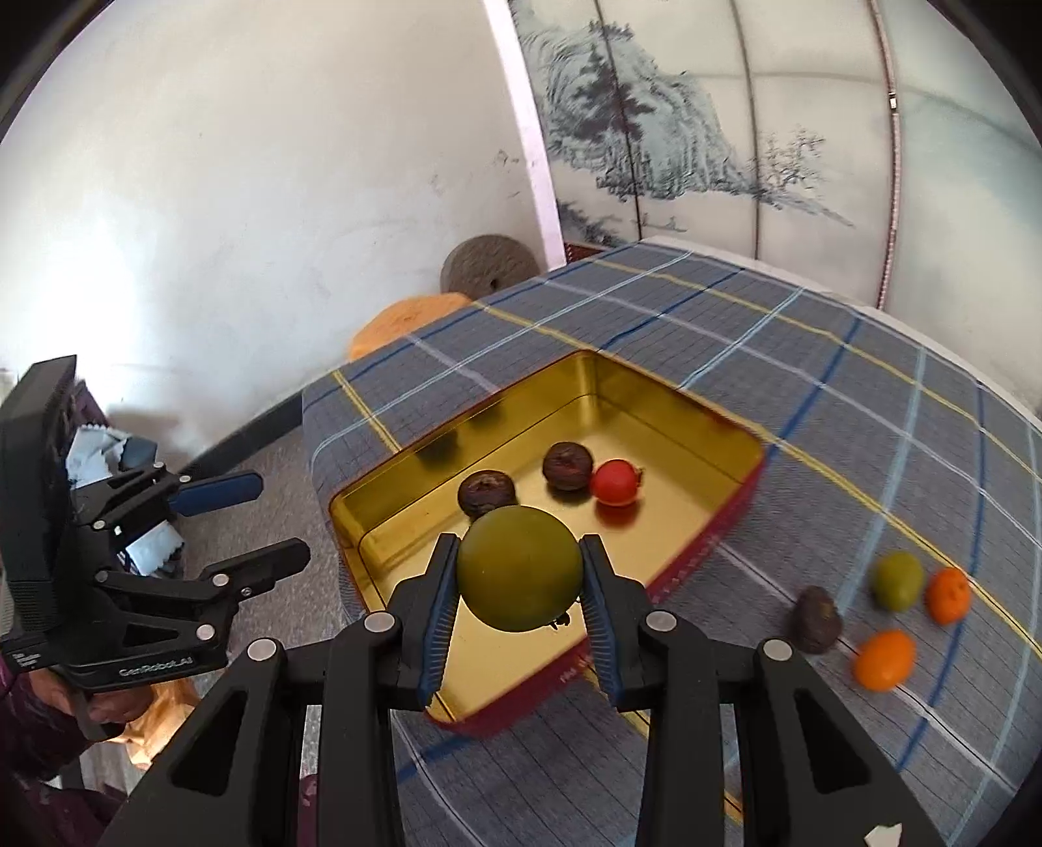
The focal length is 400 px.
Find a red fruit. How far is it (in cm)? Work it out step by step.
Location: (617, 481)
Opposite edges: (609, 506), (621, 459)
Size in the image = sqrt((621 - 609)^2 + (506 - 459)^2) = 49 px
True size ≈ 3.0 cm
Distance = focal length * true size / size in the image = 400 * 3.0 / 49 = 24.5 cm
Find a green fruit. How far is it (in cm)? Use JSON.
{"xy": [519, 563], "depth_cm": 10.1}
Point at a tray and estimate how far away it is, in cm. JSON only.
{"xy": [700, 462], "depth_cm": 26.9}
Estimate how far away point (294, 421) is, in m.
1.611
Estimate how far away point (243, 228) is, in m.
1.101
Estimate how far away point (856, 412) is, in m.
0.268
